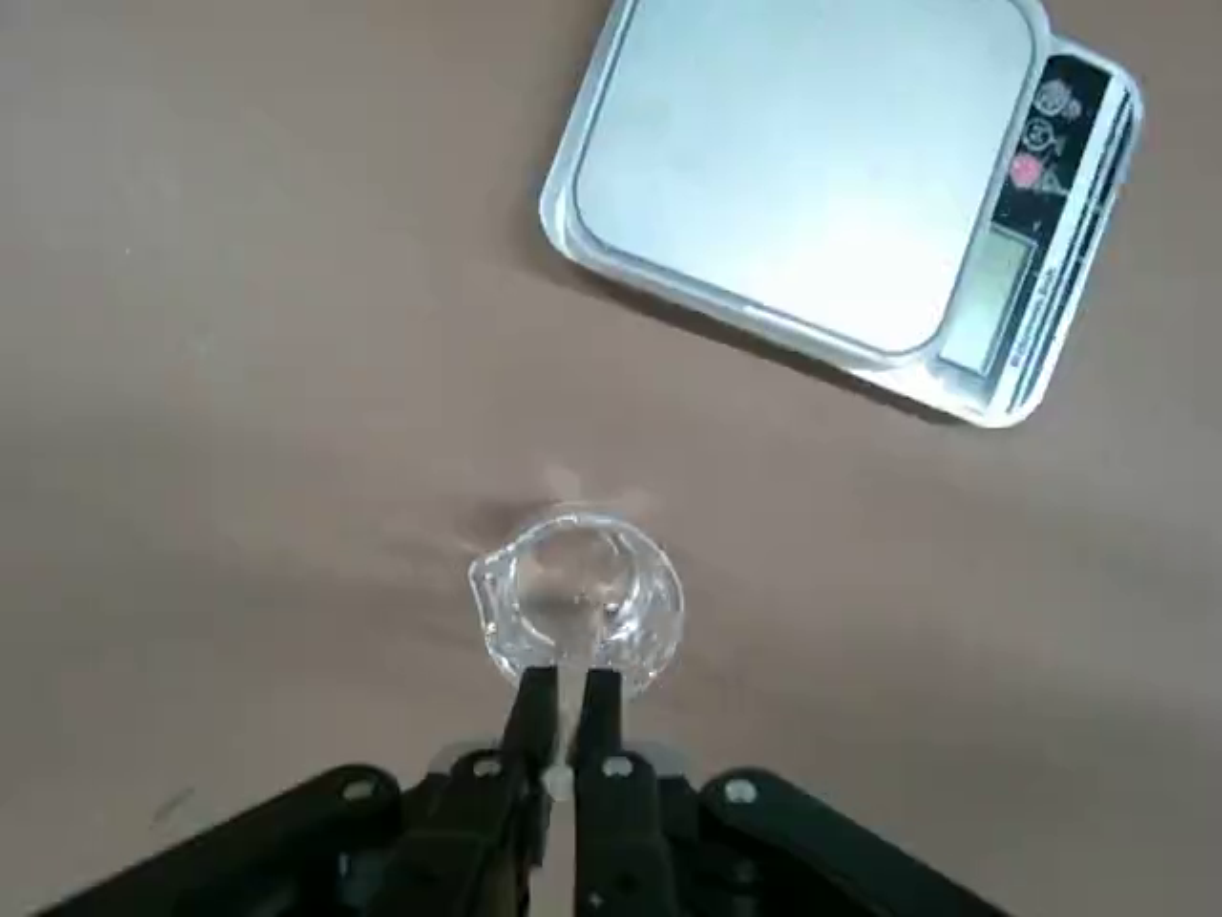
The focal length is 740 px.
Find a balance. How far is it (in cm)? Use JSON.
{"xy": [871, 182], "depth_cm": 25.6}
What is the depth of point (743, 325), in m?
0.267
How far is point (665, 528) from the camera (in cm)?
29.0
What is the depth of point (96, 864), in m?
0.275
